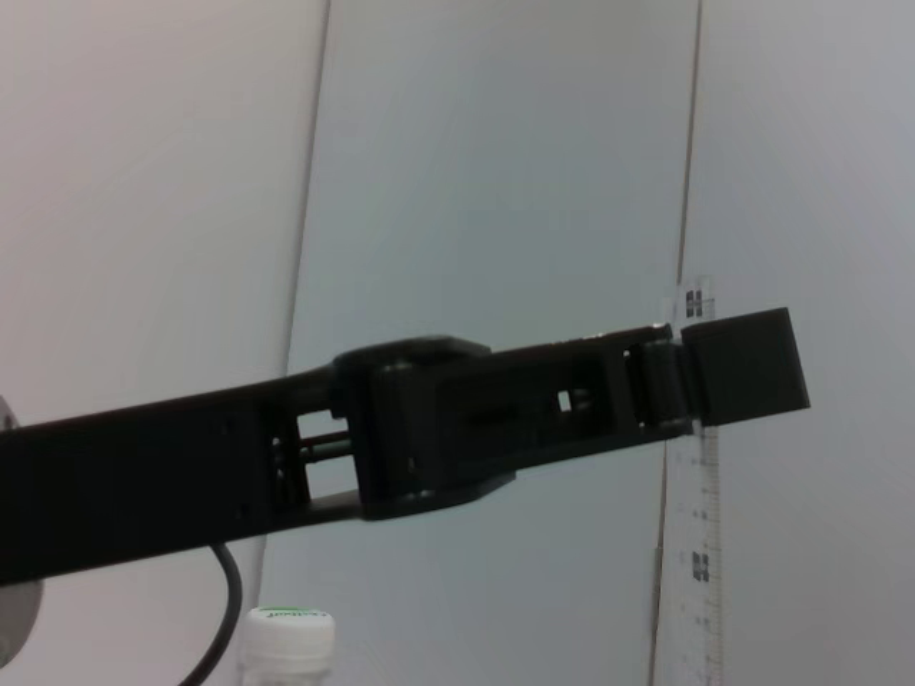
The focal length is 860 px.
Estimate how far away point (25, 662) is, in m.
0.67
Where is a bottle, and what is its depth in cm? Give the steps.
Pixel: (288, 642)
Endpoints: (242, 646), (332, 646)
Span in the image = 332 - 242 = 90 px
Real span ~ 3.1 cm
Distance from the camera = focal length * real span / span in the image = 860 * 3.1 / 90 = 29.6 cm
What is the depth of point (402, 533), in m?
0.65
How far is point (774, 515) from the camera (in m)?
0.46
